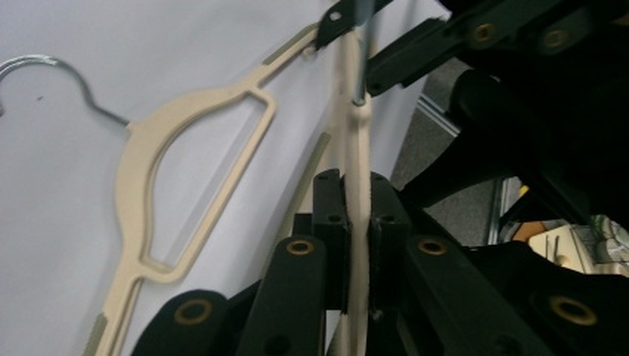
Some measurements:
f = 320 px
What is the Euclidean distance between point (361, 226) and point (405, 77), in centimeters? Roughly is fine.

6 centimeters

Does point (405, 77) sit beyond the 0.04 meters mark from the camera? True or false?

True

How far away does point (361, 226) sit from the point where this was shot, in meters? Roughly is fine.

0.08 meters

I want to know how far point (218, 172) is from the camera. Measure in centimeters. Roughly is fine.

23 centimeters

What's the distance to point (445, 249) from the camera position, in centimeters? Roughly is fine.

7 centimeters

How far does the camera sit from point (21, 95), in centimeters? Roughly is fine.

19 centimeters

